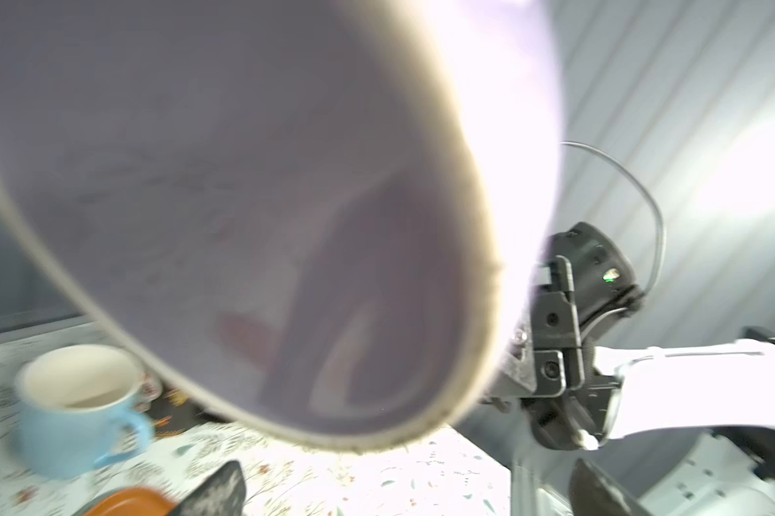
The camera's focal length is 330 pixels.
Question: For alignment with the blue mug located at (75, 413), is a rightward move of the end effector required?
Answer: No

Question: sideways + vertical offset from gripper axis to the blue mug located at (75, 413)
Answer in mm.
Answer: 283 mm to the left, then 126 mm down

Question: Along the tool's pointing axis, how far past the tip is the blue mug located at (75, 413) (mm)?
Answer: 151 mm

